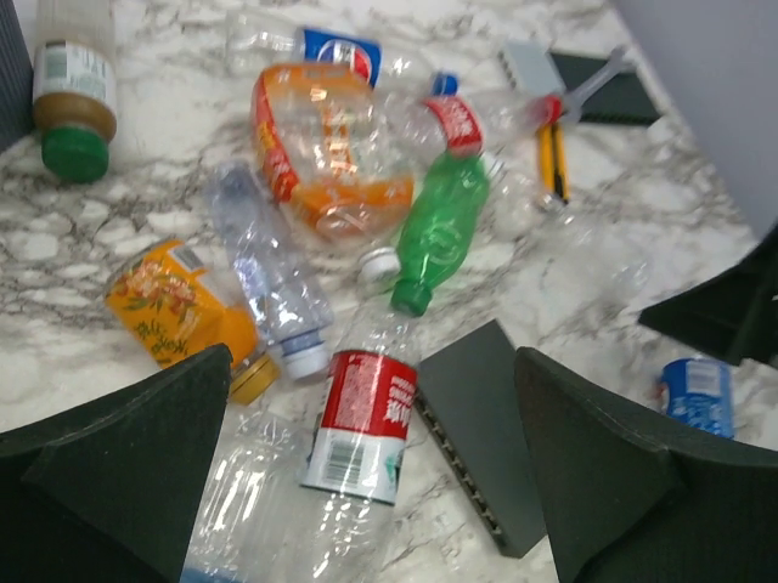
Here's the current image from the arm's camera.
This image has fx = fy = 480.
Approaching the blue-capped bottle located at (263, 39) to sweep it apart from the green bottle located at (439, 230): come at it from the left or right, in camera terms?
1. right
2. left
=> 1.
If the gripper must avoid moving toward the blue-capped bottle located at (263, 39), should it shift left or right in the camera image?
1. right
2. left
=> 1.
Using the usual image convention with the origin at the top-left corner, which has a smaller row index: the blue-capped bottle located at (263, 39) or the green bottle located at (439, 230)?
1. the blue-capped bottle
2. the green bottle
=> 1.
